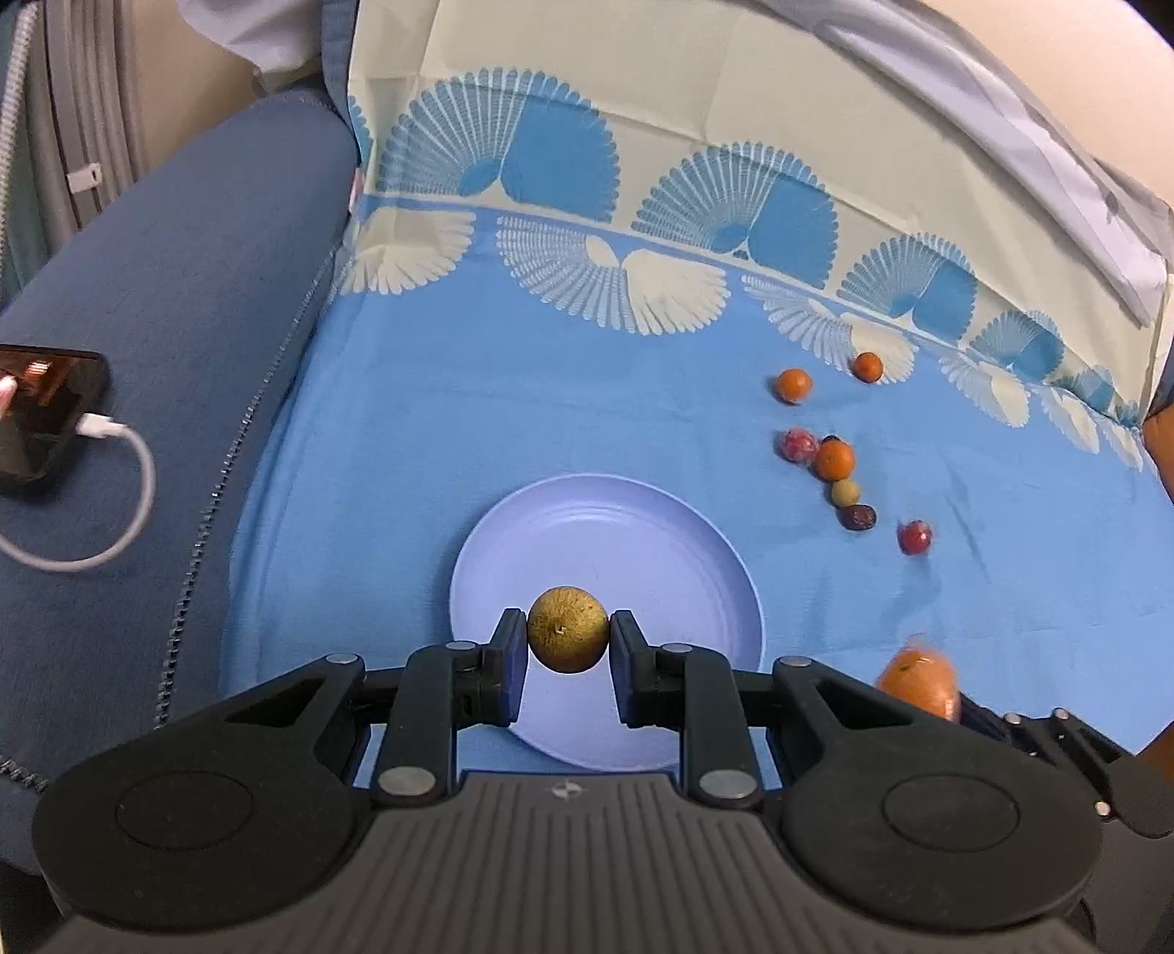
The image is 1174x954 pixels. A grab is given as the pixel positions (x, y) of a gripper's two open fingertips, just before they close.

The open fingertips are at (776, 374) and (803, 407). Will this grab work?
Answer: Yes

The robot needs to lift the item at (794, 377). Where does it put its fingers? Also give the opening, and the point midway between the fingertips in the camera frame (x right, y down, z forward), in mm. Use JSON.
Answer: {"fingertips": [[764, 382], [817, 401]], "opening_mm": 62, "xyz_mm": [219, -98, 506]}

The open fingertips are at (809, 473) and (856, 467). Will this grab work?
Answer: Yes

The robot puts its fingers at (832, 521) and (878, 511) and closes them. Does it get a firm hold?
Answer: No

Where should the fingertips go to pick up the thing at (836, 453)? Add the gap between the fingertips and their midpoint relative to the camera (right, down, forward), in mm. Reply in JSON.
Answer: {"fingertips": [[818, 486], [858, 467]], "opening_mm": 67, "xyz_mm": [242, -13, 450]}

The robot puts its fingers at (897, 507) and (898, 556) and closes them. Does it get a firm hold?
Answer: No

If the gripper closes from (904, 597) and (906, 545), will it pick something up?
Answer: No

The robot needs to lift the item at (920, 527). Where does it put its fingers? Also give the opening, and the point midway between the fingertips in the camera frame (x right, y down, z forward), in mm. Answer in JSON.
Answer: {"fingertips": [[898, 522], [931, 552]], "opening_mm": 45, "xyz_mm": [317, 43, 430]}

